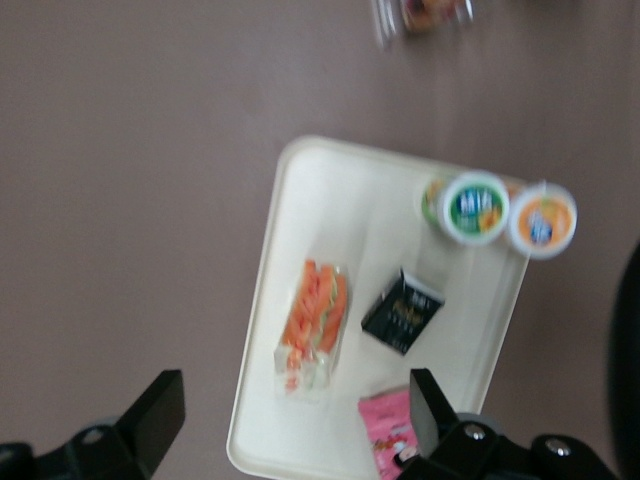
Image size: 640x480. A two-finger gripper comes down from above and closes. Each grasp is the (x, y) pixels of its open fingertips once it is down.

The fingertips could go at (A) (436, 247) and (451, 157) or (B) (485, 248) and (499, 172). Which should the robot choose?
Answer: B

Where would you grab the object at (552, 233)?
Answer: [[483, 248], [504, 172]]

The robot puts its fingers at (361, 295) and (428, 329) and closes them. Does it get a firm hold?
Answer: Yes

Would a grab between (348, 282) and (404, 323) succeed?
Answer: No

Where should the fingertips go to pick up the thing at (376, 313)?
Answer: [[366, 285], [429, 331]]

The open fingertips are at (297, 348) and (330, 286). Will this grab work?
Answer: No

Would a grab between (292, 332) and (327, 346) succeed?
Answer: No

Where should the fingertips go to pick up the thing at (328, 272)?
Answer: [[272, 321], [347, 338]]

